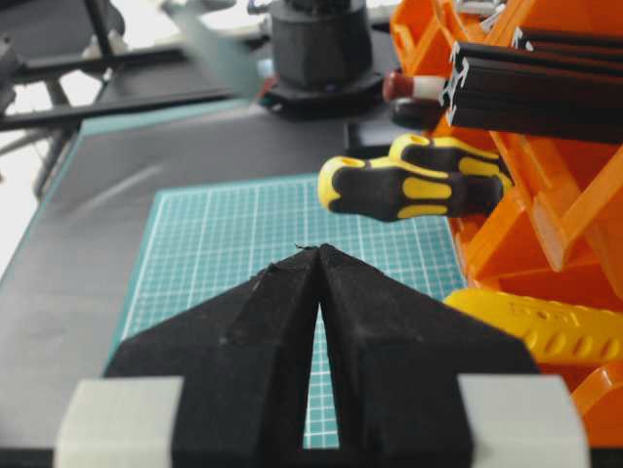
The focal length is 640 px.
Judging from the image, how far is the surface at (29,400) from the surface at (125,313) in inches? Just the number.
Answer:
3.7
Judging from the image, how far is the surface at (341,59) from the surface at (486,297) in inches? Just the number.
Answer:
20.0
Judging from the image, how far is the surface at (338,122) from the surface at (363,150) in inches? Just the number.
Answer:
3.5
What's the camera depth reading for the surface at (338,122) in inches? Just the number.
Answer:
27.3
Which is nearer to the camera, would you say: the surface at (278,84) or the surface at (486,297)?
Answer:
surface at (486,297)
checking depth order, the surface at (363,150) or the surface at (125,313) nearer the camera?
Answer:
surface at (125,313)
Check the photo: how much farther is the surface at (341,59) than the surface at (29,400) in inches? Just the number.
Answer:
9.6
